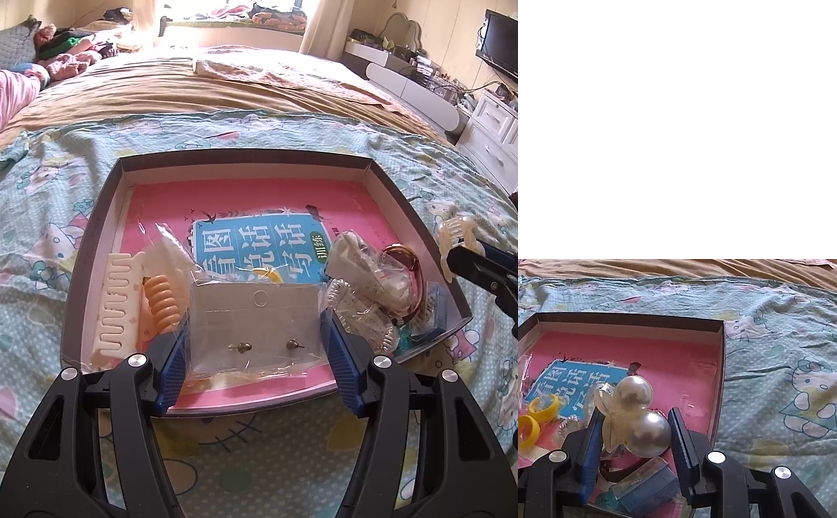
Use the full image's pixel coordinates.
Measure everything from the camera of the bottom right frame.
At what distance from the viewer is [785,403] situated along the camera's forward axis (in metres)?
0.22

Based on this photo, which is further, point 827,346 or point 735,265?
point 735,265

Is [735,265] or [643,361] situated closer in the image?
[643,361]

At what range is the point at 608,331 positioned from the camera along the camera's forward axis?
1.009 ft

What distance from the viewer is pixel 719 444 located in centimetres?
20.1

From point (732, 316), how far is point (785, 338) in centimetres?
9.2

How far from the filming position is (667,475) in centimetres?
15.0

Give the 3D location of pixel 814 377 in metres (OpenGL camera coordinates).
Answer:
(0.163, 0.007, -0.234)

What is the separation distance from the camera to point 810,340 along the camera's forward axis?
0.932 feet

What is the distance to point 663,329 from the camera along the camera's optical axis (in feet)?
0.95

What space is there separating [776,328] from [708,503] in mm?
295

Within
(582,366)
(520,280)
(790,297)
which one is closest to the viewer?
(582,366)

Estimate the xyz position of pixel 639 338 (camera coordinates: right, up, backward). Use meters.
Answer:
(-0.052, 0.068, -0.304)

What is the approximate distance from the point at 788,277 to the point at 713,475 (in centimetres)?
51.7

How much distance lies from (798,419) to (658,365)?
0.555ft

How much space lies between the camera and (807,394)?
8.65 inches

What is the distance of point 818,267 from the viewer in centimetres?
49.1
